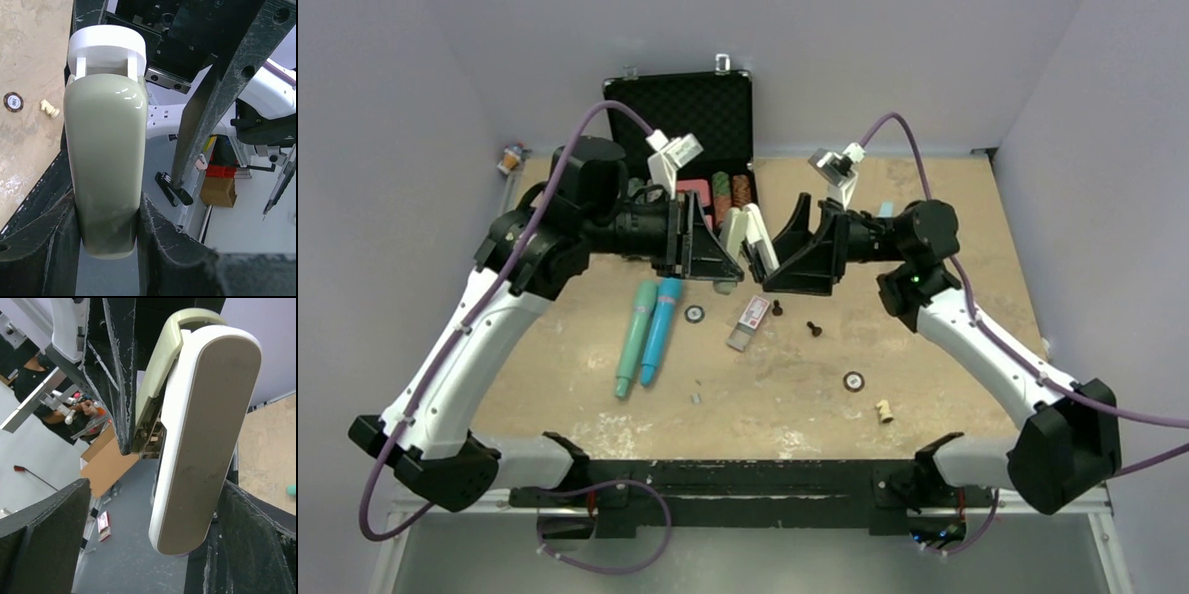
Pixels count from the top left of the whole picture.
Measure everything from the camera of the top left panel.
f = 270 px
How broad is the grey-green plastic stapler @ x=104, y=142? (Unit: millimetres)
Looks like 26 millimetres.
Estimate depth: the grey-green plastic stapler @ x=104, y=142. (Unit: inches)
I'd estimate 3.5 inches.
